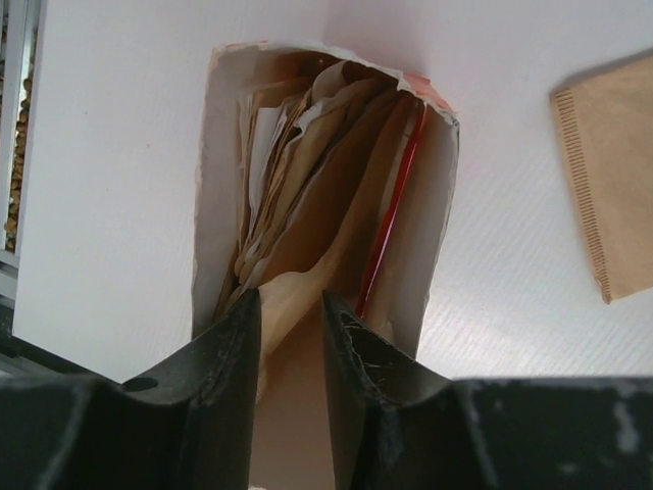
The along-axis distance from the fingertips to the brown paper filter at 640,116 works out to 3.3in.
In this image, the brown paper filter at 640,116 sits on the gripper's right.
